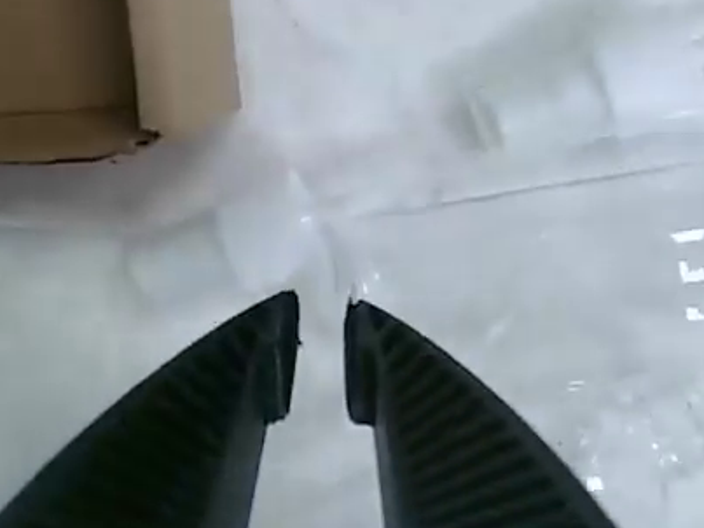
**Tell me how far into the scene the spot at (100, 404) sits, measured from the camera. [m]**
0.20 meters.

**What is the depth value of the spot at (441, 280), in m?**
0.19 meters or so.

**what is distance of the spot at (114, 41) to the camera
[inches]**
About 7 inches from the camera.

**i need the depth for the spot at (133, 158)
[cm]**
About 19 centimeters from the camera.

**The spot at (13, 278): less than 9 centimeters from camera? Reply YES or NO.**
NO.

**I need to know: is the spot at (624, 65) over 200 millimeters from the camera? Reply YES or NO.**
NO.

